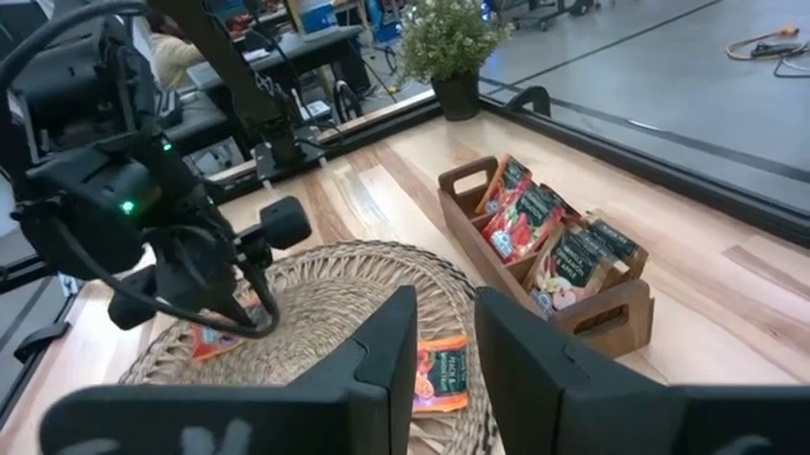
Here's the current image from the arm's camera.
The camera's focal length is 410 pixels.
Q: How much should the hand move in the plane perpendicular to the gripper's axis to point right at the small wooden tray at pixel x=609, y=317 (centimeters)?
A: That's 12.8 cm right and 9.9 cm down.
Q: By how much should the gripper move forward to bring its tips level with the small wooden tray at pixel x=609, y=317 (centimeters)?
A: 14.5 cm from the fingertips.
